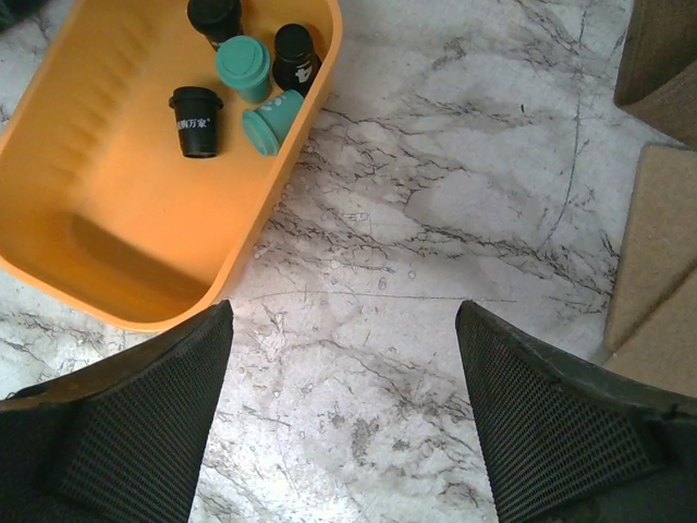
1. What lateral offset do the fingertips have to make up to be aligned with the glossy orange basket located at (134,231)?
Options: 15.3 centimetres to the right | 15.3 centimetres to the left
15.3 centimetres to the left
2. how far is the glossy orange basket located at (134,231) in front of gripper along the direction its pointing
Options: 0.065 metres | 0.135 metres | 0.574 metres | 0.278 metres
0.135 metres
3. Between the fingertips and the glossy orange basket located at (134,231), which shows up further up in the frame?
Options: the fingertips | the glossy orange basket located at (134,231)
the glossy orange basket located at (134,231)
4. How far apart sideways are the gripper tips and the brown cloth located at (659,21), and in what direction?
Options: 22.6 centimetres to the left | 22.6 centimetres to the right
22.6 centimetres to the right
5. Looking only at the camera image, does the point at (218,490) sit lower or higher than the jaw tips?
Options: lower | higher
lower
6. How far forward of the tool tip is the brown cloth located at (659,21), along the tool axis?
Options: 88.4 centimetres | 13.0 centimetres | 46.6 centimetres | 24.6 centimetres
24.6 centimetres
